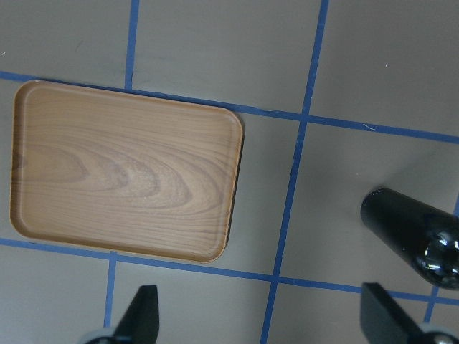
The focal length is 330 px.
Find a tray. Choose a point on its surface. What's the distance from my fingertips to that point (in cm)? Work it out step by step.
Where the fingertips would meet: pixel (257, 292), depth: about 16.0 cm
Tray: pixel (117, 171), depth: about 46.8 cm
Ahead = object depth - fingertip depth = 46.8 - 16.0 = 30.8 cm
Right of the fingertips: about -17.3 cm
Down from the fingertips: about -6.0 cm
Total distance = sqrt(ahead^2 + right^2 + down^2) = sqrt(30.8^2 + (-17.3)^2 + (-6.0)^2) = 35.8 cm
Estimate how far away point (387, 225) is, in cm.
39.3
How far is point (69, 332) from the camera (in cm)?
51.5
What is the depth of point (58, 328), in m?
0.514
